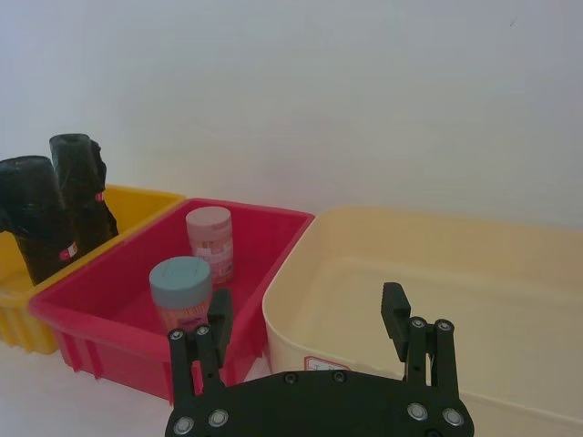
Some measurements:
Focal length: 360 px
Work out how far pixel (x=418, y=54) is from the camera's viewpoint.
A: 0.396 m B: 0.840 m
A
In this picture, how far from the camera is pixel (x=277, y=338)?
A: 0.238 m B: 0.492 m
A
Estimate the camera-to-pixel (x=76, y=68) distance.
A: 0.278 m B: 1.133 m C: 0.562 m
C
